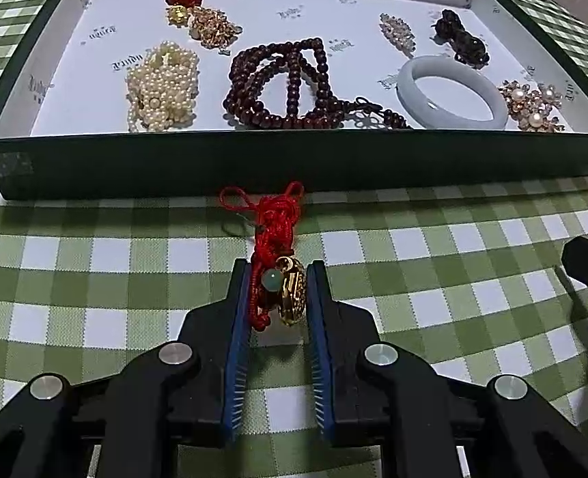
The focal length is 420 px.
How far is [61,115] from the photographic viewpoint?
175 mm

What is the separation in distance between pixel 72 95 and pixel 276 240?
142 mm

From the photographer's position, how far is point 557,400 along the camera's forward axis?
13.4 centimetres

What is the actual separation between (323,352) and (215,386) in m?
0.024

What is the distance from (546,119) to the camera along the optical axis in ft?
0.721

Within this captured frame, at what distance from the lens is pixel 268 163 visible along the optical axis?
0.502 feet

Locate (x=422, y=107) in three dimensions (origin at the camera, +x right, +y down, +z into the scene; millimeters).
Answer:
(68, -67, 206)

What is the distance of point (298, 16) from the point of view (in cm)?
25.6

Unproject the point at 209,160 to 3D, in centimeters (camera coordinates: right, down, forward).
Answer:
(-3.0, -2.8, 14.6)

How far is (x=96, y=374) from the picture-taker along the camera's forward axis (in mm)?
120

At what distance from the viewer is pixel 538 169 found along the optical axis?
19.2 centimetres

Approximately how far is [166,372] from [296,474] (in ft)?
0.210

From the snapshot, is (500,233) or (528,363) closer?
(528,363)

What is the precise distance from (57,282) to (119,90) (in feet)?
0.354

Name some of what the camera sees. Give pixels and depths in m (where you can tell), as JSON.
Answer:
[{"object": "red cord charm", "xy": [276, 239]}, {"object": "pearl bracelet", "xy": [163, 85]}, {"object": "white jade bangle", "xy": [451, 91]}, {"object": "green tray", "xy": [294, 159], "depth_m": 0.153}]

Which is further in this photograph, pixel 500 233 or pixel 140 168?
pixel 500 233

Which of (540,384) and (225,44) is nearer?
(540,384)

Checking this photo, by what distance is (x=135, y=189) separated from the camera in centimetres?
15.4
